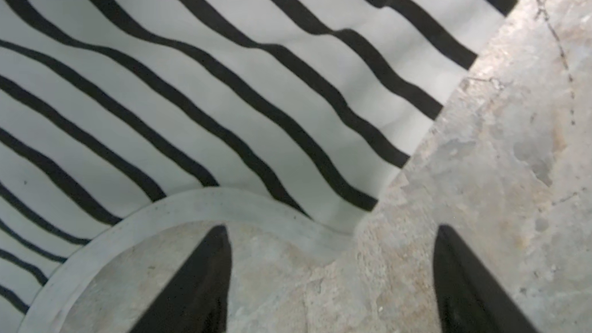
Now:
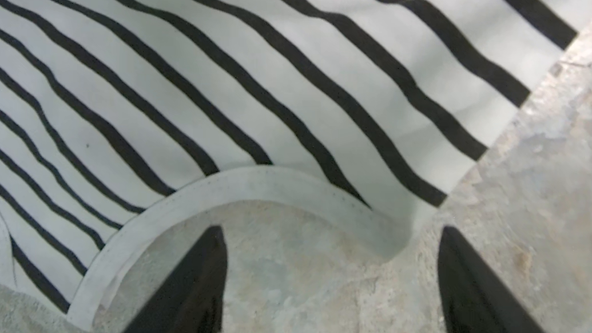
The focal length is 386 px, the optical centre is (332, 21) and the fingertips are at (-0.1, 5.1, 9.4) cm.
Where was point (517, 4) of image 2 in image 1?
[428, 34]
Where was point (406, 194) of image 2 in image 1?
[341, 202]
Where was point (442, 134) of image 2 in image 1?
[371, 147]
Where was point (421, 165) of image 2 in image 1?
[354, 175]
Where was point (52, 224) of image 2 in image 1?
out of view
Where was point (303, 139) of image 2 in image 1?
[247, 159]
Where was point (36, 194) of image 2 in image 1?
out of view
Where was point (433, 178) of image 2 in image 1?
[364, 186]
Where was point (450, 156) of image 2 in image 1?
[378, 165]
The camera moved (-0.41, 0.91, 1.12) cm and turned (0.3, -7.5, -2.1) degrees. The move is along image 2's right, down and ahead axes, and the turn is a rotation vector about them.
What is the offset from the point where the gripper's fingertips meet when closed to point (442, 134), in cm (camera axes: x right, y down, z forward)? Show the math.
Match in image 1: (371, 147)
Lens distortion: small
Corrected for the turn = (371, 147) rotated by (-0.3, 7.5, 2.1) degrees = (418, 154)
Parallax in x = 418 − 442 = -24 px
Pixels from centre = 418 − 332 = 86 px
Depth = (focal length × move right − pixels from centre × move ahead) / parallax = (386 × (-0.41) − 86 × 1.12) / (-24) = (-158.26 − 96.32) / (-24) = -254.58 / (-24) = 10.6 cm
Right of the camera ≈ 3.0 cm
Down from the camera ≈ 2.9 cm
From the fingertips = (right, down, depth) − fingertips = (3.0, 2.9, 10.6) − (-0.1, 5.1, 9.4) = (3.1, -2.2, 1.2) cm
If I closed now, would that point be between the fingertips? no
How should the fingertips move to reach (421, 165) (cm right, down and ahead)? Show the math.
Match in image 1: (354, 175)
Lens distortion: small
Corrected for the turn = (354, 175) rotated by (-0.3, 7.5, 2.1) degrees = (400, 181)
Parallax in x = 400 − 421 = -21 px
Pixels from centre = 400 − 332 = 68 px
Depth = (focal length × move right − pixels from centre × move ahead) / parallax = (386 × (-0.41) − 68 × 1.12) / (-21) = (-158.26 − 76.16) / (-21) = -234.42 / (-21) = 11.2 cm
Right of the camera ≈ 2.6 cm
Down from the camera ≈ 3.9 cm
From the fingertips = (right, down, depth) − fingertips = (2.6, 3.9, 11.2) − (-0.1, 5.1, 9.4) = (2.7, -1.2, 1.8) cm
If I closed now, would that point be between the fingertips? no
